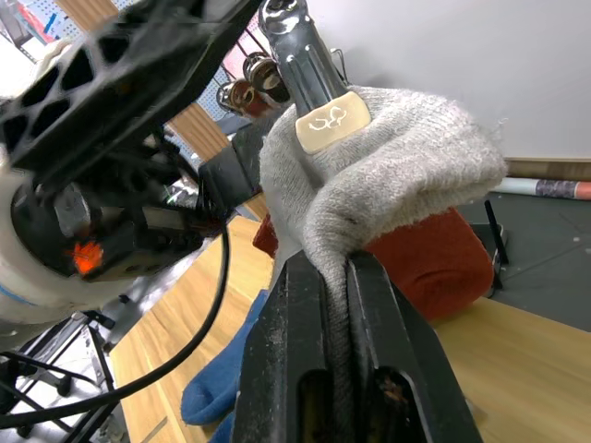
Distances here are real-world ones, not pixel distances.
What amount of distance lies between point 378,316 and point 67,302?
0.13 metres

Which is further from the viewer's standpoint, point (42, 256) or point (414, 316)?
point (42, 256)

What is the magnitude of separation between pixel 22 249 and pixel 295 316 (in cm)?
11.1

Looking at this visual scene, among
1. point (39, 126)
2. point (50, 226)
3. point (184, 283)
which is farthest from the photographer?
point (184, 283)

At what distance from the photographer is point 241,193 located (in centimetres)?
15.4

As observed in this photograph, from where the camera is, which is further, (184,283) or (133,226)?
(184,283)

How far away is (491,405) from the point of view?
0.24 metres

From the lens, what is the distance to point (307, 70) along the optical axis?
0.11 m

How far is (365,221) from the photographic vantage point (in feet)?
0.27

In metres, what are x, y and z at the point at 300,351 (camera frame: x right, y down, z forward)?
(0.001, 0.022, 0.060)

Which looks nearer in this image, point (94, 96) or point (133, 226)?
point (94, 96)

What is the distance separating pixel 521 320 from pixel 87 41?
30.7 centimetres

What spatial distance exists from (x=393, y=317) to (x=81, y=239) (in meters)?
0.11

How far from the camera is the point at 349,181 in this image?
3.26 inches

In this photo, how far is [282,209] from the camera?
10.5 centimetres

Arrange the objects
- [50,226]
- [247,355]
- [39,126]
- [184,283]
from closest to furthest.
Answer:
[247,355] < [39,126] < [50,226] < [184,283]

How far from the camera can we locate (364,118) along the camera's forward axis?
96 millimetres

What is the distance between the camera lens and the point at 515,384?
24.5cm

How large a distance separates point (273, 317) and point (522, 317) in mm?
271

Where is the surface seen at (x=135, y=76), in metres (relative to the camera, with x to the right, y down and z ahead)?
(-0.036, -0.032, 0.080)

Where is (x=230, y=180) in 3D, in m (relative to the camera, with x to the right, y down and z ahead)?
(-0.029, -0.017, 0.156)

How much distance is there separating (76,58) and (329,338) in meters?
0.09

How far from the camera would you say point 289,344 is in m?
0.06
